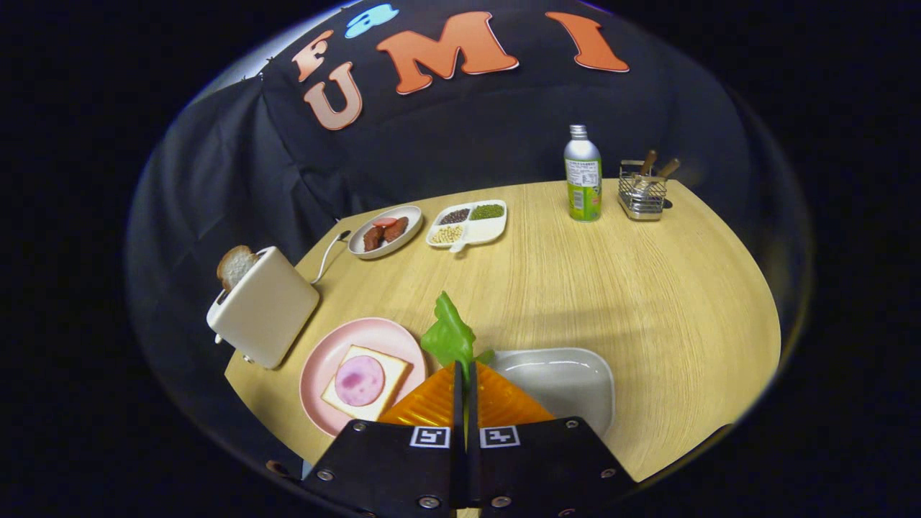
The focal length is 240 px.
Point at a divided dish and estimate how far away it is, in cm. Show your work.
Pixel: (468, 224)
Edge pixels: (427, 236), (507, 216)
Span in the image = sqrt((507 - 427)^2 + (236 - 216)^2) = 82 px
True span: about 16.7 cm
Depth = focal length * true span / span in the image = 240 * 16.7 / 82 = 48.9 cm
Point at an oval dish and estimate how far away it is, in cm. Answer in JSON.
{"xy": [386, 232], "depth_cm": 54.0}
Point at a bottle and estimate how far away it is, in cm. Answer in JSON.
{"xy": [583, 183], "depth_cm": 32.2}
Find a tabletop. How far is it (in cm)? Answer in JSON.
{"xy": [575, 288], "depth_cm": 28.7}
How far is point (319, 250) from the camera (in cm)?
66.5
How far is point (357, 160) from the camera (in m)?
0.79
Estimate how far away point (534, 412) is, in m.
0.08
